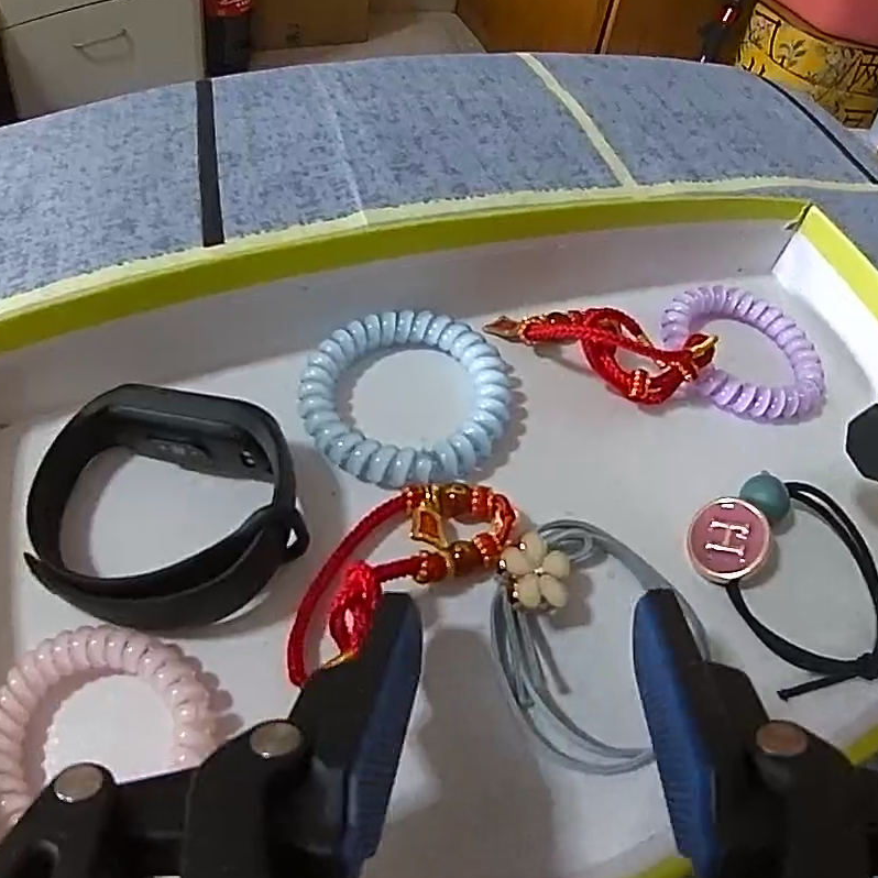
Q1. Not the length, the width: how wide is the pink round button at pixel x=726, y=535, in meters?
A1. 0.021 meters

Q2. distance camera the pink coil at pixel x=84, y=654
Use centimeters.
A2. 11.4 centimeters

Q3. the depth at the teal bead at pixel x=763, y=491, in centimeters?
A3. 16.0 centimeters

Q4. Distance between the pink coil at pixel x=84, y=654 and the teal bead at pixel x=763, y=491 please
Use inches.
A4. 6.3 inches

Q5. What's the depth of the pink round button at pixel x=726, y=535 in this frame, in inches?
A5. 6.1 inches

